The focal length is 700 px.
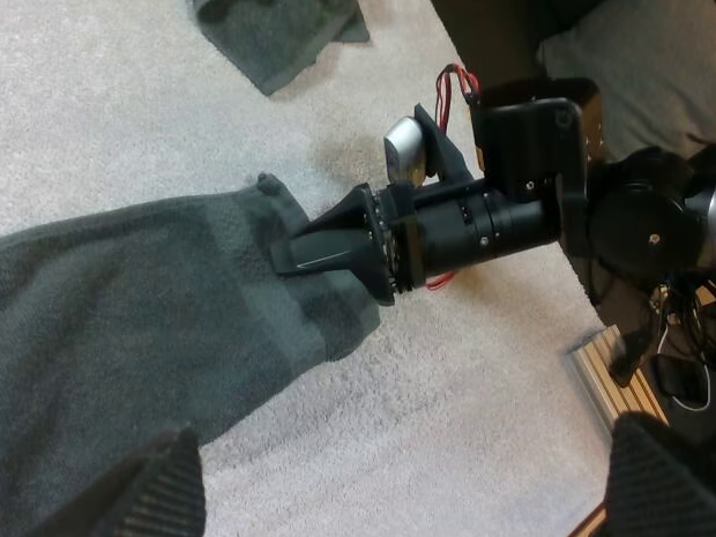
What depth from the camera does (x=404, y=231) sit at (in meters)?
0.414

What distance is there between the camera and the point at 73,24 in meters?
0.496

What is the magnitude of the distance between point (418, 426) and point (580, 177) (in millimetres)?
227

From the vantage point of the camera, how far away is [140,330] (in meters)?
0.430

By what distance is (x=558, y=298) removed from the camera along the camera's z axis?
68.3 cm

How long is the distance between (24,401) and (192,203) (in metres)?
0.170

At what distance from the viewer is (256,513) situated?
1.391 feet

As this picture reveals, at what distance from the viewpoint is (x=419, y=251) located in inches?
16.76

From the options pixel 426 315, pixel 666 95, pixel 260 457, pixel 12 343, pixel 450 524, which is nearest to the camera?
pixel 12 343

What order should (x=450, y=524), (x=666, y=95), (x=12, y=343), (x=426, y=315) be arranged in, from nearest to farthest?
(x=12, y=343)
(x=450, y=524)
(x=426, y=315)
(x=666, y=95)

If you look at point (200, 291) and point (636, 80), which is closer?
point (200, 291)

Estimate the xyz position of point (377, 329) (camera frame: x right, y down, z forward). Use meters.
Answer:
(0.015, 0.047, 0.535)

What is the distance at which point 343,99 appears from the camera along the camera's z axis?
0.624m

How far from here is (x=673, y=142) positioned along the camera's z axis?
120.5 cm

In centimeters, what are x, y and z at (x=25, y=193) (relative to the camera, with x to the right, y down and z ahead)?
(-19.7, -4.5, 42.9)

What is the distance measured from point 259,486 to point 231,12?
368mm

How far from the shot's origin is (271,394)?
0.459 metres

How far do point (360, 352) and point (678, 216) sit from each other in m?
0.242

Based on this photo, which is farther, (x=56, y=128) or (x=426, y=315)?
(x=426, y=315)

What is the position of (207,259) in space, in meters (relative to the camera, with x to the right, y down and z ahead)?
(-0.101, -0.006, 0.474)

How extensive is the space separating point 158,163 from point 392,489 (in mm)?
276

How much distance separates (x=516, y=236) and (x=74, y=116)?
0.967 feet
